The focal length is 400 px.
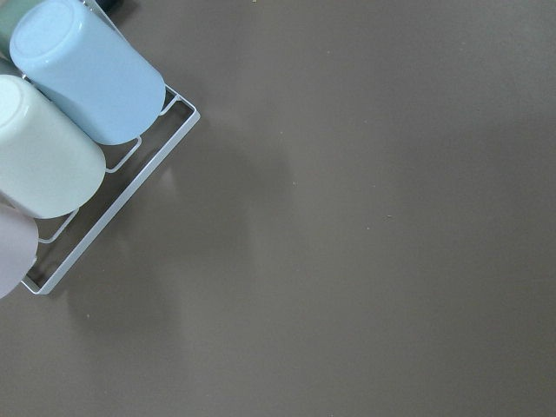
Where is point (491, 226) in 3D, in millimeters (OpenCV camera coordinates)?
(182, 13, 346)

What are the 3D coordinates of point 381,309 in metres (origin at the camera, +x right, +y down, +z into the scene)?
(0.087, 0.083, 0.340)

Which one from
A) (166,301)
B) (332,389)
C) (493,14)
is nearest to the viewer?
(332,389)

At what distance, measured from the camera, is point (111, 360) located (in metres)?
0.356

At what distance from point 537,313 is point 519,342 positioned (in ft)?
0.094

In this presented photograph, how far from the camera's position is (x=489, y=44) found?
0.381m

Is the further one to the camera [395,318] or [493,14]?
[493,14]

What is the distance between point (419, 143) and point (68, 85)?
28.5cm

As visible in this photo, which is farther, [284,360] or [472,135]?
[472,135]

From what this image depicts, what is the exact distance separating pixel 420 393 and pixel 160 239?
25.9cm

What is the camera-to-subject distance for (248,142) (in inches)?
15.20

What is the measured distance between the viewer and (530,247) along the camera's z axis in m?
0.339

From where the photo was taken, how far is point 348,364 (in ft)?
1.096

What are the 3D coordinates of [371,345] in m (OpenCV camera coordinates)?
(0.077, 0.112, 0.335)

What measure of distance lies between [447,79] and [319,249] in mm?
201

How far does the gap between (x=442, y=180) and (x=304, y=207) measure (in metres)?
0.124

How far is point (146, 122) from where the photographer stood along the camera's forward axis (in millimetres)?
302

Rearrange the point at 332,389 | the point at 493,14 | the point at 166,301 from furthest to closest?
the point at 493,14, the point at 166,301, the point at 332,389

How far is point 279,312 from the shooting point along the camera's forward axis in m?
0.349

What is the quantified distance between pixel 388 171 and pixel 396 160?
1.3 cm

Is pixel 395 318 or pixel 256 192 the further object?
pixel 256 192

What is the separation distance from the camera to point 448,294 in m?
0.338

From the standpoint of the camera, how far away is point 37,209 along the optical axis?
0.282 metres
